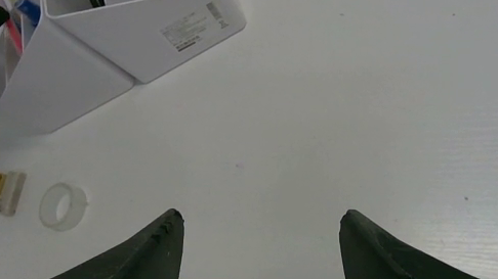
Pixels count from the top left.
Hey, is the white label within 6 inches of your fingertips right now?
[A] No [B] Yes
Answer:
A
